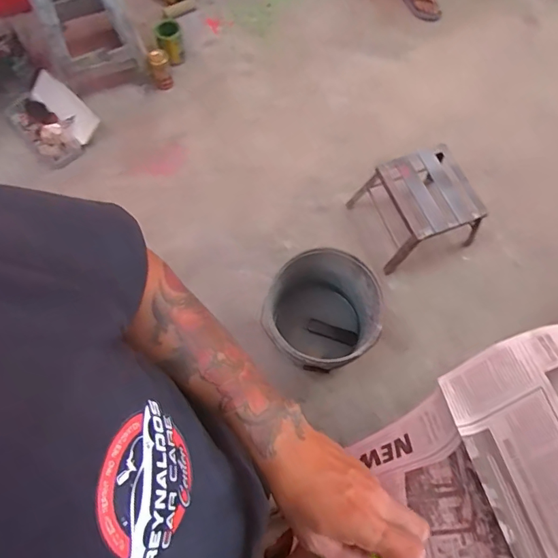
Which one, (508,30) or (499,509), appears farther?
(508,30)

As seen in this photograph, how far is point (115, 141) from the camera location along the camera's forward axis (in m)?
1.588

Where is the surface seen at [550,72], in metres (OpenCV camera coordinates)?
(1.112, -0.845, 1.842)

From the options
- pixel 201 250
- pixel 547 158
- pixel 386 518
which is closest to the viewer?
pixel 386 518

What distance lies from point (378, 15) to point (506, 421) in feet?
6.010

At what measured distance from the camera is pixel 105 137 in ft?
5.222

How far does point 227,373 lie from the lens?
1.212ft

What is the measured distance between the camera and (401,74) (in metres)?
1.793

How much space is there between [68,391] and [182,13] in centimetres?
191.0

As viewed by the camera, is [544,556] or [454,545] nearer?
[544,556]

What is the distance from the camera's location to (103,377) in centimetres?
23.0

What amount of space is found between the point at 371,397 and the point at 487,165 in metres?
0.985

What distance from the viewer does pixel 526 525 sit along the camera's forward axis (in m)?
0.462

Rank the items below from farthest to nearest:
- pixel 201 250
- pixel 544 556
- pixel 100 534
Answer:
pixel 201 250 → pixel 544 556 → pixel 100 534

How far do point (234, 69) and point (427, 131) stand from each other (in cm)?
77.4

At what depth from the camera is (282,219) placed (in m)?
1.550

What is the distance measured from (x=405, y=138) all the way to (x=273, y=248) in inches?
26.76

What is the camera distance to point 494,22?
6.082 ft

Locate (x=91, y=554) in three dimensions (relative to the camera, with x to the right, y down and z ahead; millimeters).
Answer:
(-83, 123, 200)

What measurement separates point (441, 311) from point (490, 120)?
2.773ft

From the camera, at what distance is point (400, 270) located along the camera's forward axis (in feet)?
4.951

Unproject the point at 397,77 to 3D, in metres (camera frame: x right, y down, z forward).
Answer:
(0.469, -0.799, 1.789)

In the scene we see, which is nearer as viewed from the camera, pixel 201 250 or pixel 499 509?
pixel 499 509
